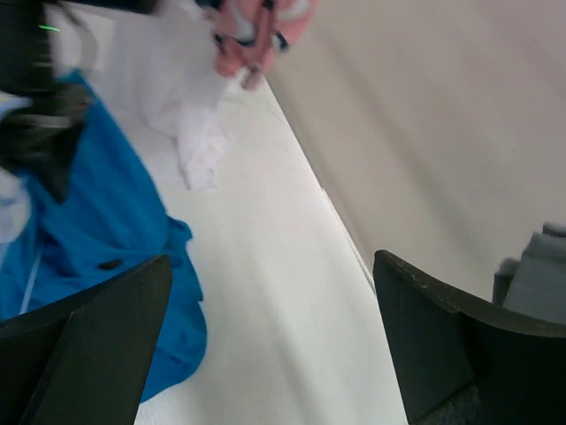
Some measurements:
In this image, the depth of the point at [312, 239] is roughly 62.3 centimeters.
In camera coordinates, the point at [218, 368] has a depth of 42.0 centimeters.
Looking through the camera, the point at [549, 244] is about 18.8 centimeters away.
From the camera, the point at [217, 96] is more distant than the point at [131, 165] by 16.9 centimeters.
